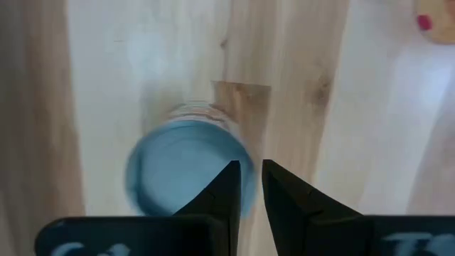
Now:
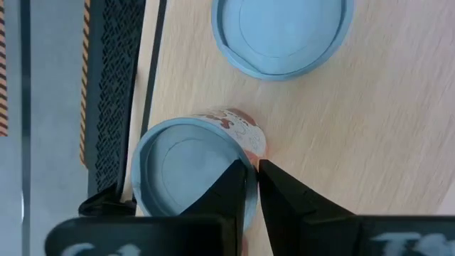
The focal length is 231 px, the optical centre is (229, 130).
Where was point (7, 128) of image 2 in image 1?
out of view
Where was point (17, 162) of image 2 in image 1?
out of view
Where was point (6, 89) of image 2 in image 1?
out of view
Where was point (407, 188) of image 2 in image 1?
out of view
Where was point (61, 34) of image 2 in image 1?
out of view
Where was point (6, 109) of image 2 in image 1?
out of view
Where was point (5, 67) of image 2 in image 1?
out of view
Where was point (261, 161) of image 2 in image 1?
on the gripper
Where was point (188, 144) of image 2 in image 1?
moved
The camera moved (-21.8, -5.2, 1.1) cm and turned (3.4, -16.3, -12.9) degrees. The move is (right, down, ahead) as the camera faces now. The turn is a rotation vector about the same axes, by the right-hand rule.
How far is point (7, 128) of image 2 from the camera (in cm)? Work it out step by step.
Same point in image 1: out of view, so can't triangulate
Depth: about 148.3 cm
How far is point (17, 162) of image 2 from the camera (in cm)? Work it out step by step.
Same point in image 1: out of view, so can't triangulate
Depth: about 151.8 cm
